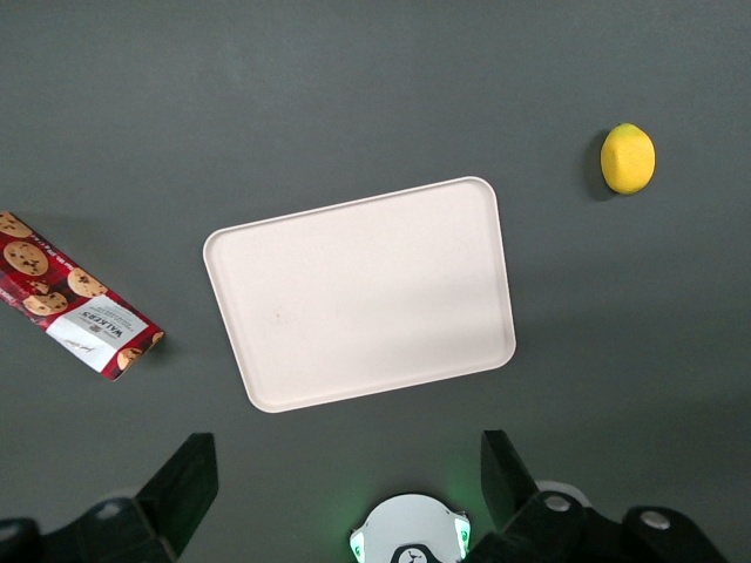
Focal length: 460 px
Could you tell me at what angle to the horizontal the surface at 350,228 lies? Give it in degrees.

0

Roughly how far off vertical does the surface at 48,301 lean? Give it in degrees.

14

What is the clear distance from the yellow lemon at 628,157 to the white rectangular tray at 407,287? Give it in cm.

12.7

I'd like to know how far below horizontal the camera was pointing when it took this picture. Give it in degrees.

77

